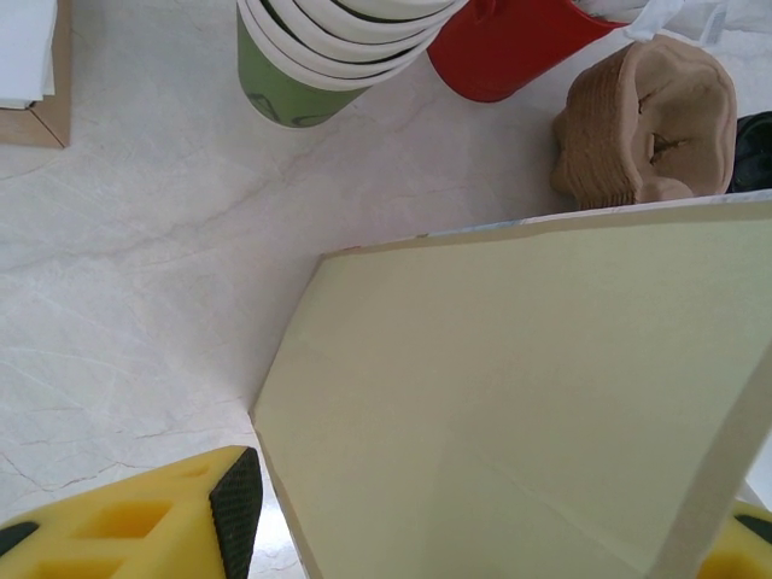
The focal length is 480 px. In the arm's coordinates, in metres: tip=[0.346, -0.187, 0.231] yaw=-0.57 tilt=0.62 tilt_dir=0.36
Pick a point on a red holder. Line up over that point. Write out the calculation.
Red holder: pixel (497, 45)
Going straight down, the gripper lands at: (244, 359)
Gap right in the picture ≈ 0.137 m
Gap up in the picture ≈ 0.186 m
Picture right, in the arm's axes = (cos(yaw), sin(yaw)) = (cos(-0.57), sin(-0.57)) = (0.842, -0.540)
Picture up, in the arm's axes = (-sin(yaw), cos(yaw)) = (0.540, 0.842)
Move = gap right * picture right + gap up * picture up = 0.137 * (0.842, -0.540) + 0.186 * (0.540, 0.842) = (0.216, 0.083) m
New position = tip + move = (0.346, -0.187) + (0.216, 0.083) = (0.562, -0.104) m
Length of the move = sqrt(0.216^2 + 0.083^2) = 0.231 m
Lined up before moving (within 0.02 m)? 0.231 >= 0.02, so no
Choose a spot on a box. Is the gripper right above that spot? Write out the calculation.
Box: pixel (41, 126)
Going straight down, the gripper lands at: (244, 359)
Gap right in the picture ≈ -0.096 m
Gap up in the picture ≈ 0.117 m
Picture right, in the arm's axes = (cos(yaw), sin(yaw)) = (cos(-0.57), sin(-0.57)) = (0.842, -0.540)
Picture up, in the arm's axes = (-sin(yaw), cos(yaw)) = (0.540, 0.842)
Move = gap right * picture right + gap up * picture up = -0.096 * (0.842, -0.540) + 0.117 * (0.540, 0.842) = (-0.018, 0.150) m
New position = tip + move = (0.346, -0.187) + (-0.018, 0.150) = (0.328, -0.037) m
Length of the move = sqrt((-0.018)^2 + 0.150^2) = 0.151 m
Lined up (within 0.02 m)? 0.151 >= 0.02, so no
